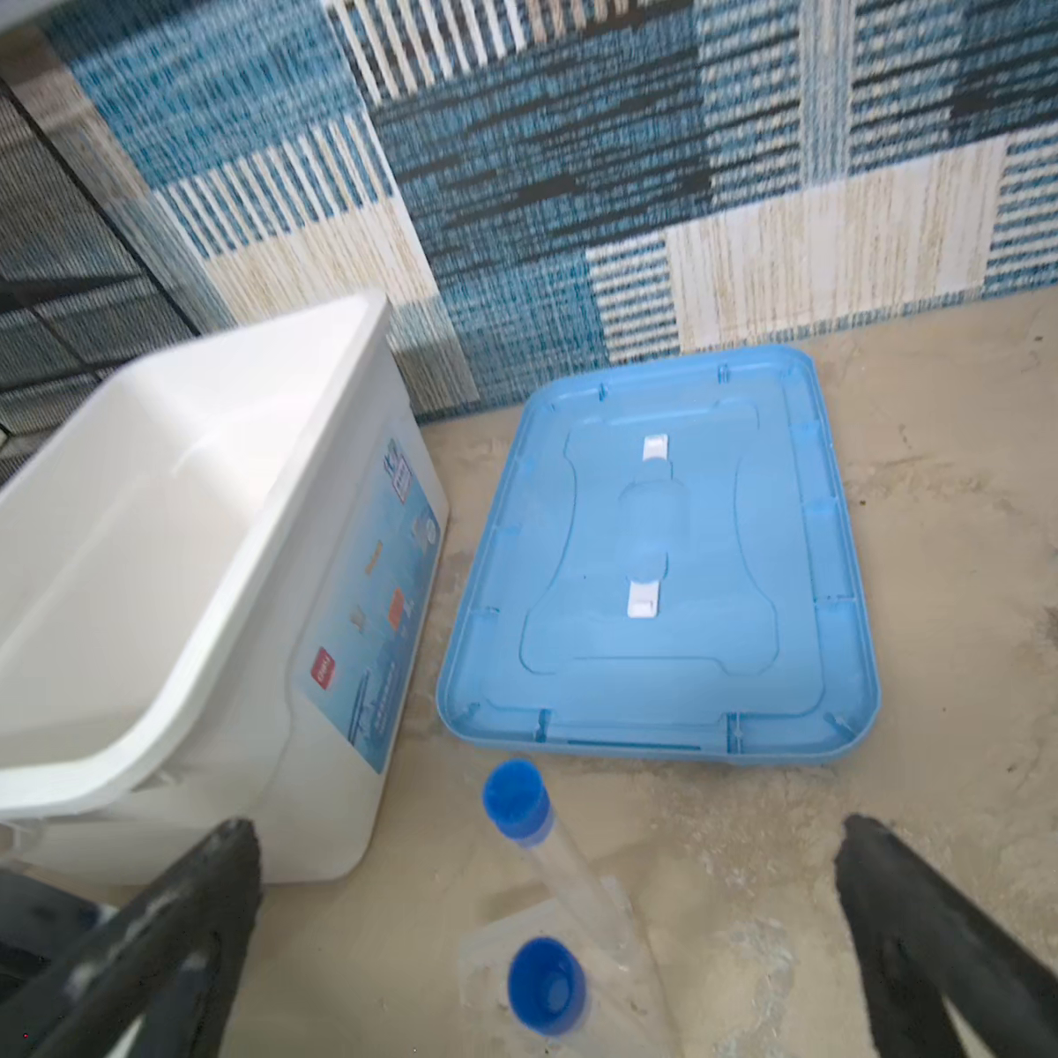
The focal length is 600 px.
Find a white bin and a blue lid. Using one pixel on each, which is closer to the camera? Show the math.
White bin: pixel (138, 666), depth ≈ 41.4 cm
Blue lid: pixel (661, 626), depth ≈ 36.4 cm
Comparison: 36.4 < 41.4
Closer to the camera: blue lid
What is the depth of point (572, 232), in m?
0.52
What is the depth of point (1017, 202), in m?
0.47
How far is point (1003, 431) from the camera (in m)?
0.39
